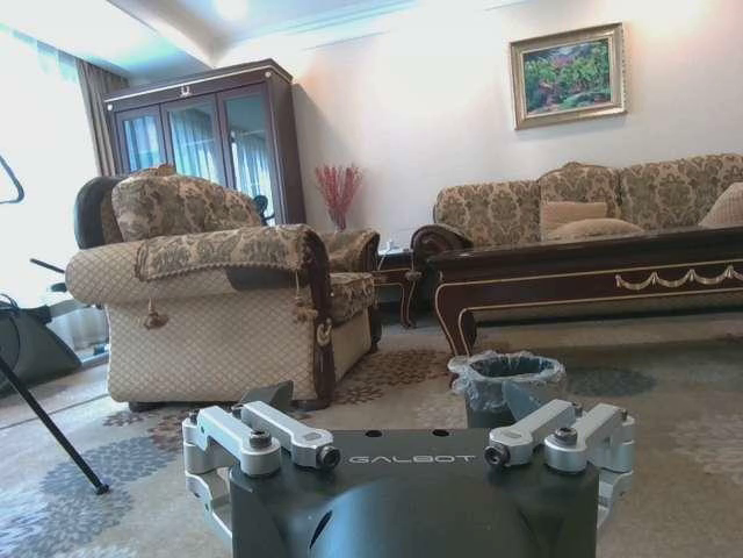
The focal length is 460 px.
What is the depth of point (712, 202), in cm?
296.4
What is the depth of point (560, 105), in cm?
345.4
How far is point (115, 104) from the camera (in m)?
3.830
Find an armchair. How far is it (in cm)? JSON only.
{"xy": [223, 310], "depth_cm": 168.9}
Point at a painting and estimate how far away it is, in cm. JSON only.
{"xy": [569, 74], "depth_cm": 341.4}
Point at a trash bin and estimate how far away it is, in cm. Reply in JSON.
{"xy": [483, 378], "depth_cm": 96.8}
